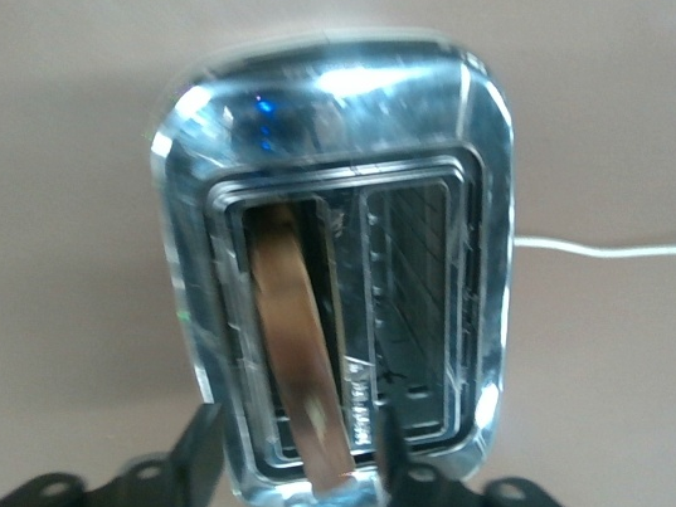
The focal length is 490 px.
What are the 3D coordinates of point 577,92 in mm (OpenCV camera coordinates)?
(192, -130, 391)

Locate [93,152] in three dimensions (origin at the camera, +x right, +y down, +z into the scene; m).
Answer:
(-0.179, -0.074, 0.353)

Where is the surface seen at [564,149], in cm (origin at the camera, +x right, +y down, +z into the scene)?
(19.0, -8.8, 40.8)

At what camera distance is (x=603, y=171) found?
0.421m

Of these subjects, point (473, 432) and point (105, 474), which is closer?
point (473, 432)

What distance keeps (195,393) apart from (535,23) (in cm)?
41.9

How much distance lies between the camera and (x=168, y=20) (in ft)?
1.079

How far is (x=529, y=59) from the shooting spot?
14.79 inches

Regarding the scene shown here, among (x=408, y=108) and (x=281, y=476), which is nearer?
(x=408, y=108)

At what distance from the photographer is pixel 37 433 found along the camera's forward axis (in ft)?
1.431

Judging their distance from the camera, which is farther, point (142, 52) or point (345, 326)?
point (142, 52)

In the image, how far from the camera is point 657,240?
1.498 ft

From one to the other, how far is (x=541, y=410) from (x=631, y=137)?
289 millimetres

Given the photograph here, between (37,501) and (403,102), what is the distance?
16.7cm

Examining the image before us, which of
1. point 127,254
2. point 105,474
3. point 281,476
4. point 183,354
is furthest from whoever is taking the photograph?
point 105,474

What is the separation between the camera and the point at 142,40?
33.1 cm

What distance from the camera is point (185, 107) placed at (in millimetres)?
183

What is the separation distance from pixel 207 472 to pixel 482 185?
15.3 centimetres

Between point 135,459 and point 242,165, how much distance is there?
39.3 centimetres

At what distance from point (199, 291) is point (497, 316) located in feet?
0.465

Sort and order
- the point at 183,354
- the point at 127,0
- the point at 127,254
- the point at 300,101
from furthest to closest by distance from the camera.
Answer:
1. the point at 183,354
2. the point at 127,254
3. the point at 127,0
4. the point at 300,101

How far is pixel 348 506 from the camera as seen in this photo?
0.271m

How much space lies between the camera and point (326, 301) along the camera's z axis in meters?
0.225
